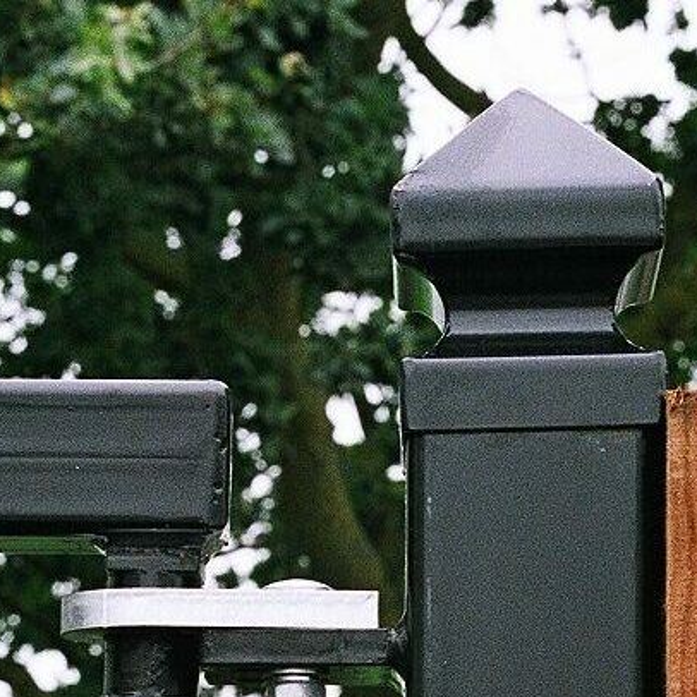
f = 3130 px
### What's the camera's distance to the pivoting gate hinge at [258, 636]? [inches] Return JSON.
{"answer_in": 40}

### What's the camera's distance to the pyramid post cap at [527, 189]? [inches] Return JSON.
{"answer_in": 39}

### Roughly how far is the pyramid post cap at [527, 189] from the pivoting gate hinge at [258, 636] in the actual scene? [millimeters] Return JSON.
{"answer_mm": 168}

